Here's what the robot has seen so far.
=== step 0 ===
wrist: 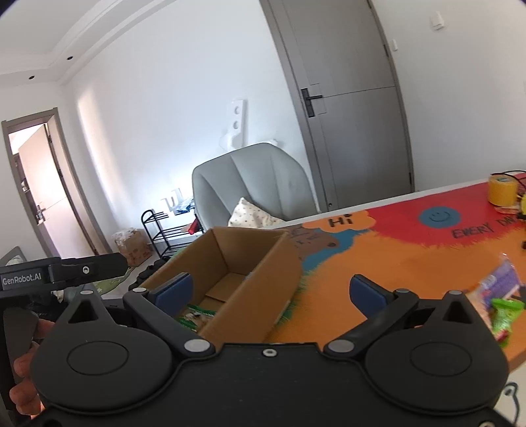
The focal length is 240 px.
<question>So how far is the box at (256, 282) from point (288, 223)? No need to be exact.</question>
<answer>0.3 meters</answer>
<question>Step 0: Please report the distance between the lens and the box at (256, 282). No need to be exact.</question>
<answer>0.3 meters</answer>
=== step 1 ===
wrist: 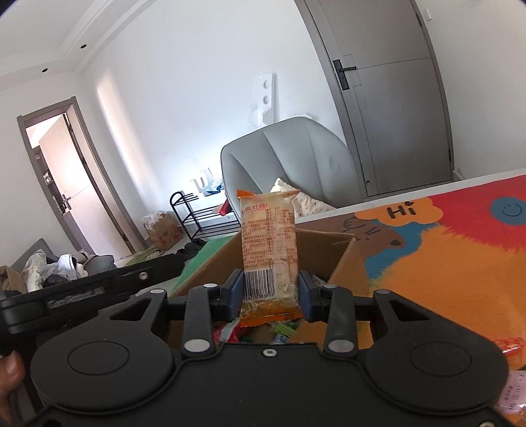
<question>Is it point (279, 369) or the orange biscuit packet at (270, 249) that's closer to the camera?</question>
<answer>point (279, 369)</answer>
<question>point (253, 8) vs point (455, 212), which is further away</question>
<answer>point (253, 8)</answer>
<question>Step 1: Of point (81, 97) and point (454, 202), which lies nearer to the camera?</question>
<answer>point (454, 202)</answer>
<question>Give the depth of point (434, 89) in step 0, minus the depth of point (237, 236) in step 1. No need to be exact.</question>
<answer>0.7 meters</answer>
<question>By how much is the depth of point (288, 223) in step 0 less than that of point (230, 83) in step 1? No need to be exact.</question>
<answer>1.1 meters</answer>
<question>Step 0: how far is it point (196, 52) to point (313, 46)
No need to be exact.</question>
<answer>1.0 meters</answer>
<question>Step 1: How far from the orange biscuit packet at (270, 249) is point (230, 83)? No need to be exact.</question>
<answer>1.9 meters</answer>
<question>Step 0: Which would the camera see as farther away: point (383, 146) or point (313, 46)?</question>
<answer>point (383, 146)</answer>
